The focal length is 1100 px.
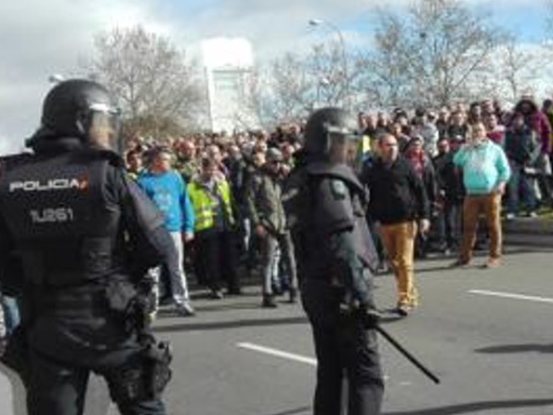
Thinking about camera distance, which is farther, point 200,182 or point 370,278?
point 200,182

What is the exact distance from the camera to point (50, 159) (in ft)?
14.2

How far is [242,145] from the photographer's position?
17.7 metres

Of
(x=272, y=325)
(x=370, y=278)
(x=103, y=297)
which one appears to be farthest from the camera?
(x=272, y=325)

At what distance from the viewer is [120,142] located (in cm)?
458

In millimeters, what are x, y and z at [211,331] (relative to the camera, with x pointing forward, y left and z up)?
(11175, 654, -1251)

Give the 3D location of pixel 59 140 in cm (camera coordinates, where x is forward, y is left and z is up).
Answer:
(438, 85, 26)

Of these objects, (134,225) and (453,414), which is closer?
(134,225)

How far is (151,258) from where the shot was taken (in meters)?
4.36

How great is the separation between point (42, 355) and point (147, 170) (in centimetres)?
828

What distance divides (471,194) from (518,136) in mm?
3855

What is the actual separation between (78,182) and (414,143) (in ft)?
35.8

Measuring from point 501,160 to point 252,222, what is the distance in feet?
10.9

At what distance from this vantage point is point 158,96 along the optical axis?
7189 centimetres

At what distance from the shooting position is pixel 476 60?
59817 mm

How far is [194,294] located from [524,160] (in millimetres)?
5995

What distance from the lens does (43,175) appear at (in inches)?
168

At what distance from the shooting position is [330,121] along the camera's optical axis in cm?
541

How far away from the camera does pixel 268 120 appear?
70682 millimetres

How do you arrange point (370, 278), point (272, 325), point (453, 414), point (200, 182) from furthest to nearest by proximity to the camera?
point (200, 182), point (272, 325), point (453, 414), point (370, 278)

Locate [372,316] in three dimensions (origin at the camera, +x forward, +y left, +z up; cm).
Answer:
(519, -45, -52)

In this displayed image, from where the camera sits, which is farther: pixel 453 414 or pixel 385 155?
pixel 385 155

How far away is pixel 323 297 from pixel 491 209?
8.96 metres
